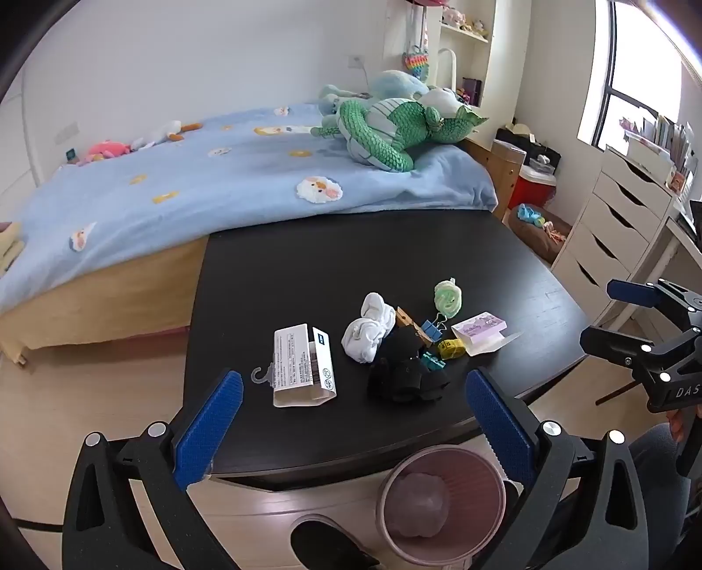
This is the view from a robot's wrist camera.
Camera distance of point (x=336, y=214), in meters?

0.475 meters

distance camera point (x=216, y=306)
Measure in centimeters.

30.9 centimeters

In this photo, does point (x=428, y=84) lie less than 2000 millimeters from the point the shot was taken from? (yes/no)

yes

